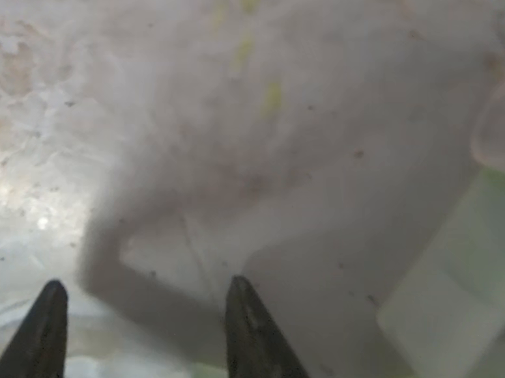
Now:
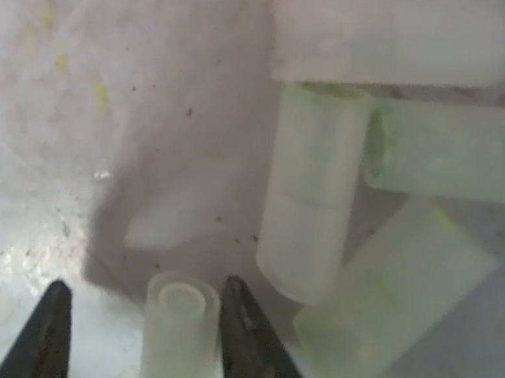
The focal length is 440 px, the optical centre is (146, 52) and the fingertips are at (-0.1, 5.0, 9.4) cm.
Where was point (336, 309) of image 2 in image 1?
out of view
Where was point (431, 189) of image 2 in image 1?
out of view
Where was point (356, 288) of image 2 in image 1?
out of view
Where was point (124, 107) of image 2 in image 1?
[292, 121]
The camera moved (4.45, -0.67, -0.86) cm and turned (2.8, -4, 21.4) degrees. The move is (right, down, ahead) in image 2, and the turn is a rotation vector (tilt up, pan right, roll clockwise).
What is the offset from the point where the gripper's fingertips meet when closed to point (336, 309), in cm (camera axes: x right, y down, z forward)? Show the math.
Match in image 1: out of view, so can't triangulate
Depth by eye ≈ 8.5 cm
Right of the camera ≈ 3.7 cm
Down from the camera ≈ 4.7 cm
Offset = (right, down, depth) - fingertips = (3.7, 4.7, 8.5) - (-0.1, 5.0, 9.4) = (3.8, -0.3, -0.9) cm
Between the fingers? maybe
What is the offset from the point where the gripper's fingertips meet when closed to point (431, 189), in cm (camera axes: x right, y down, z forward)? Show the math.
Match in image 1: out of view, so can't triangulate
Depth by eye ≈ 7.6 cm
Right of the camera ≈ 4.9 cm
Down from the camera ≈ 2.2 cm
Offset = (right, down, depth) - fingertips = (4.9, 2.2, 7.6) - (-0.1, 5.0, 9.4) = (5.0, -2.8, -1.8) cm
Between the fingers? no
